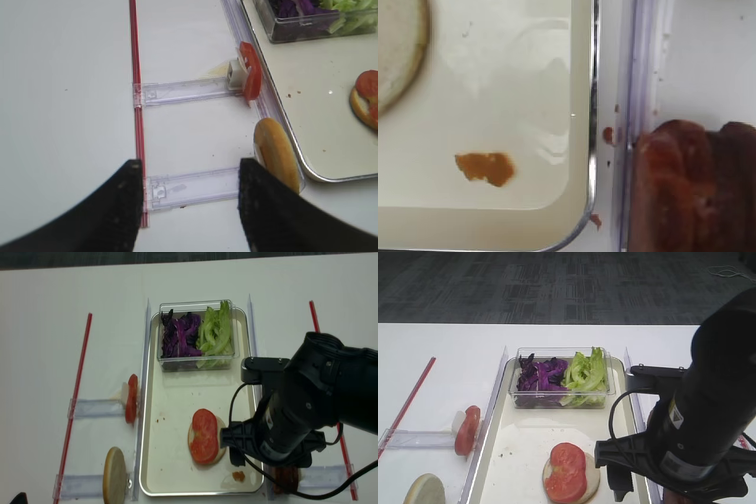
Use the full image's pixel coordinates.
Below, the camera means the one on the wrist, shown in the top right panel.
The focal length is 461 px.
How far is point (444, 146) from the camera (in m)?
0.202
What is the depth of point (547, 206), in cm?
20.8
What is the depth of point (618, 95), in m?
0.191
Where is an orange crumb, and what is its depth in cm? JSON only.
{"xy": [484, 167], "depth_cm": 20.4}
